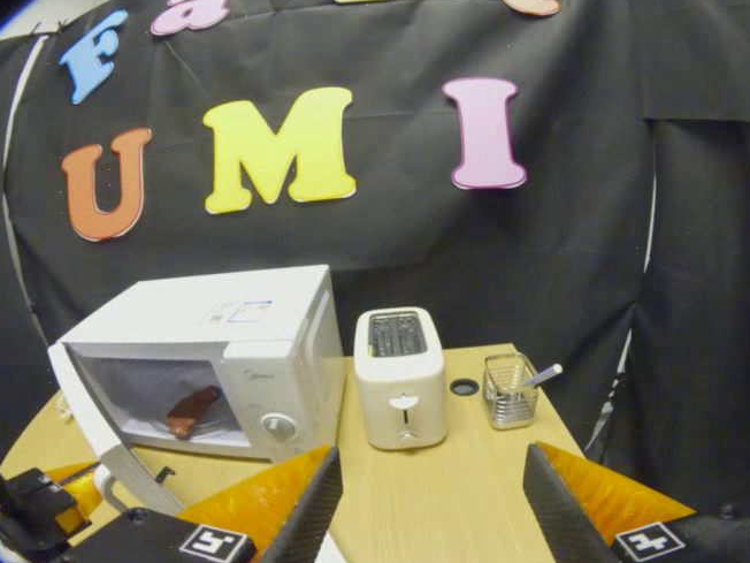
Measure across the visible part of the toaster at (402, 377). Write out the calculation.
True size ≈ 11.9 cm
Opposite edges: (357, 381), (444, 375)
Apparent size = √((444 − 357)² + (381 − 375)²) = 87 px
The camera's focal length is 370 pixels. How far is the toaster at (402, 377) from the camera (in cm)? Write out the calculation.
Depth = focal length × true size / apparent size = 370 × 11.9 / 87 = 50.6 cm
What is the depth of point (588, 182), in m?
0.804
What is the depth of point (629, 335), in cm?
99.5
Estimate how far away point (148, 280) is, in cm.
73.8
